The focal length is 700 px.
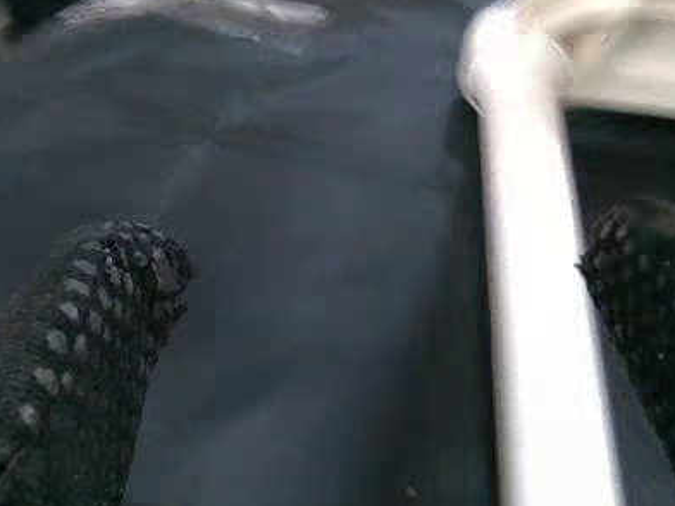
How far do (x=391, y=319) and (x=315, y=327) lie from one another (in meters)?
0.03

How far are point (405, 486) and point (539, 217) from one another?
0.359ft

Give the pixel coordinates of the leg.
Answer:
[532, 314]

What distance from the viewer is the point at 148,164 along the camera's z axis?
33.5cm

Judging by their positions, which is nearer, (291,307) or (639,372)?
(639,372)

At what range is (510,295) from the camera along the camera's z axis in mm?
244

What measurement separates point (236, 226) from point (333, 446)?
117 millimetres

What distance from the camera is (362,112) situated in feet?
1.27

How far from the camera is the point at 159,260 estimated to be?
0.306 feet

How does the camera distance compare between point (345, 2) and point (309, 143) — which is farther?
point (345, 2)

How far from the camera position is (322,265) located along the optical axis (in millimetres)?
288

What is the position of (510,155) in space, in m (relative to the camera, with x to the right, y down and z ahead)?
(0.071, -0.040, 0.288)

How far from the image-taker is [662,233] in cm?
8.4

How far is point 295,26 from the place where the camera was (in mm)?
475

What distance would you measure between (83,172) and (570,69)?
235 mm

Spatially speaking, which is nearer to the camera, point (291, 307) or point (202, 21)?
point (291, 307)

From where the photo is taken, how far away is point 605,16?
305 mm

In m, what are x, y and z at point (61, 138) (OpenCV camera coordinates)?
(-0.139, -0.058, 0.346)
